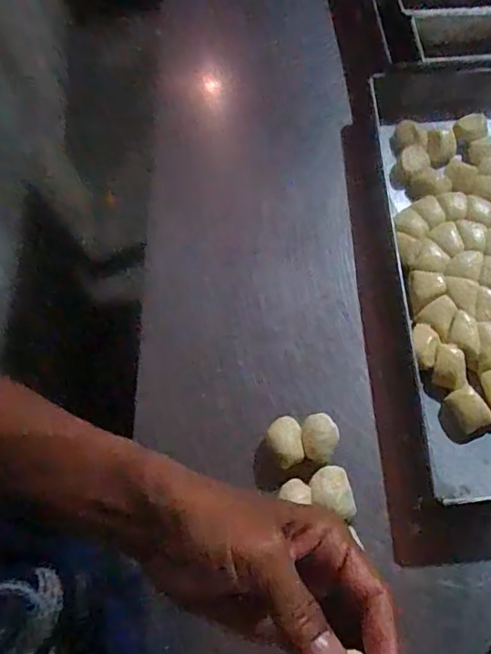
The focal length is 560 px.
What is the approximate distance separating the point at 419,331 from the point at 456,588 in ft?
0.793

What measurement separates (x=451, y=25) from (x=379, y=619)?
752 millimetres

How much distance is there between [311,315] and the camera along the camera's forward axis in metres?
0.586

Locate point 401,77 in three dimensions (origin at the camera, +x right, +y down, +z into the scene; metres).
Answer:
(0.202, -0.316, 0.666)

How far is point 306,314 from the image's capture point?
1.922 ft

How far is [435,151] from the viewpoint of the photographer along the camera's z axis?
2.106 feet

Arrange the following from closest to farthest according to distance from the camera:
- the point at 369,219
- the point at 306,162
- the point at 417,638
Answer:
the point at 417,638 → the point at 306,162 → the point at 369,219

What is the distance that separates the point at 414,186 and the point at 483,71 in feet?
0.595

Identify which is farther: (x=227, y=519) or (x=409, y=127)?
(x=409, y=127)

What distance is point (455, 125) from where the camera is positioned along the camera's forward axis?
2.143 feet

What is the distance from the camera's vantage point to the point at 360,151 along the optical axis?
91.8 cm

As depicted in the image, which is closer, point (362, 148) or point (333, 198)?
point (333, 198)

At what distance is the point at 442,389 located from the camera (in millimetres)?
529

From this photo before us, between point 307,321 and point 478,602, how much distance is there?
30.9 centimetres

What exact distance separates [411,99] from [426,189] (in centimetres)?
13.9

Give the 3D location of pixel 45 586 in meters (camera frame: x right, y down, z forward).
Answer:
(-0.101, 0.139, 0.336)

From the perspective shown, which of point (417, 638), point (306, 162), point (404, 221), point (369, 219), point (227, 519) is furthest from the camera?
point (369, 219)

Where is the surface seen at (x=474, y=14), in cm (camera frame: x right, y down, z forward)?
(32.4, -44.2, 71.6)

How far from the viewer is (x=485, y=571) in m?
0.468

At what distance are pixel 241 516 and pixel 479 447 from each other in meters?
0.323

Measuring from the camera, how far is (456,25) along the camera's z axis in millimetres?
714

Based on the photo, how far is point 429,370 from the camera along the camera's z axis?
53.3 cm

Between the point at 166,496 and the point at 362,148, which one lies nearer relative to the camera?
the point at 166,496
